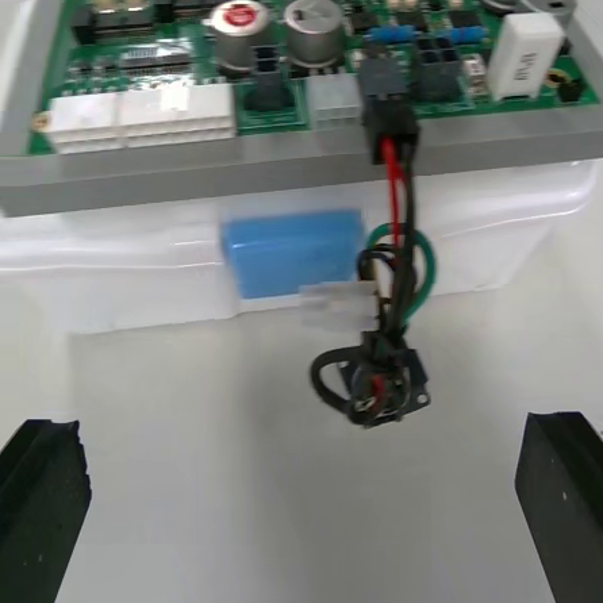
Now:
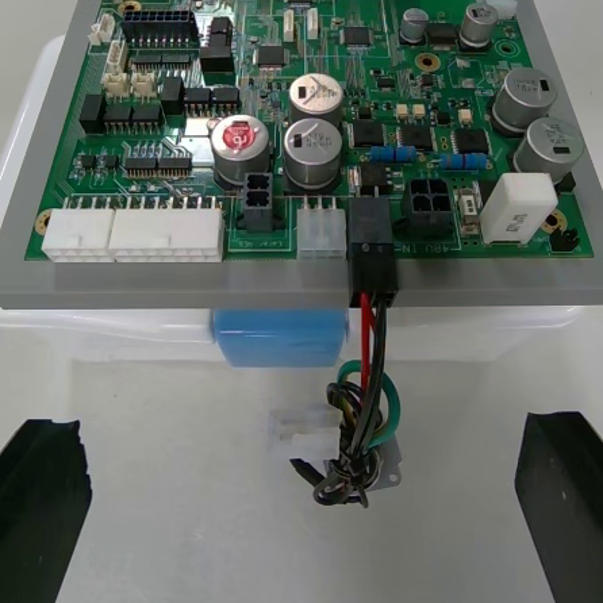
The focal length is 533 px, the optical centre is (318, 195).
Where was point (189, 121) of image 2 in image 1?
[183, 27]
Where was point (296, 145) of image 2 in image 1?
[298, 19]
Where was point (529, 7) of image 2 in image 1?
out of view
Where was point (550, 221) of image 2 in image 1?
[554, 79]
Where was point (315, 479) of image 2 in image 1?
[343, 405]
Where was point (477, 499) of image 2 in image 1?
[506, 422]
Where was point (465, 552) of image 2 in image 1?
[502, 474]
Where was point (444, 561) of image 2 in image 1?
[481, 486]
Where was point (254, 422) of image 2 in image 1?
[268, 376]
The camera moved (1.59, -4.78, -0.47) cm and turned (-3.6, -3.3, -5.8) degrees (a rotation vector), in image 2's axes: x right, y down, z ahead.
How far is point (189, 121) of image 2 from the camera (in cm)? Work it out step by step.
Same point in image 1: (183, 27)
Lens distortion: small
Corrected for the turn = (183, 27) rotated by (3.6, 3.3, 5.8) degrees = (232, -20)
Shift in y = -20 - 121 = -141 px
Pixels from centre = -20 - 195 = -215 px
Depth = (focal length × move down - pixels from centre × move ahead) / shift = (533 × (-4.78) - (-215) × (-0.47)) / (-141) = (-2547.74 - 101.05) / (-141) = -2648.79 / (-141) = 18.8 cm
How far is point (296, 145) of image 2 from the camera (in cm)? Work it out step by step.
Same point in image 1: (298, 19)
Lens distortion: small
Corrected for the turn = (298, 19) rotated by (3.6, 3.3, 5.8) degrees = (349, -19)
Shift in y = -19 - 145 = -164 px
Pixels from centre = -19 - 195 = -214 px
Depth = (focal length × move down - pixels from centre × move ahead) / shift = (533 × (-4.78) - (-214) × (-0.47)) / (-164) = (-2547.74 - 100.58) / (-164) = -2648.32 / (-164) = 16.1 cm
